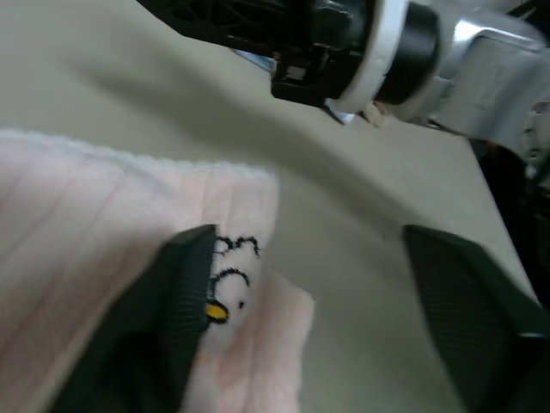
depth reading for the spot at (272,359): 11.0 centimetres
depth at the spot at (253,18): 13.4 centimetres
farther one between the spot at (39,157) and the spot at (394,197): The spot at (394,197)
